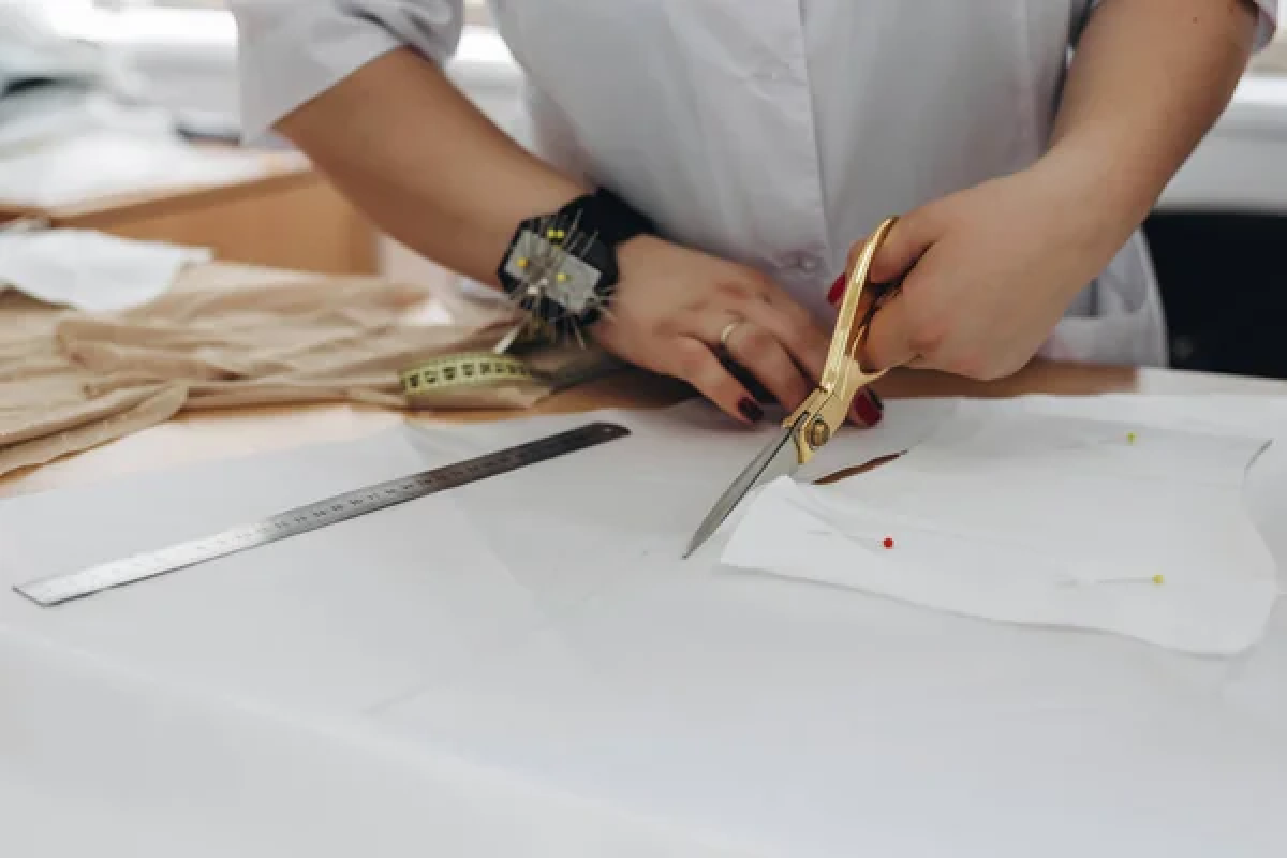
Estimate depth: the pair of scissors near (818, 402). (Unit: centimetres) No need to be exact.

110 centimetres, roughly.

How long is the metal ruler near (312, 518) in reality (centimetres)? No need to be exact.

About 30 centimetres.

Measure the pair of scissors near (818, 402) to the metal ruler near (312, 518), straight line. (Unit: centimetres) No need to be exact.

They're about 26 centimetres apart.

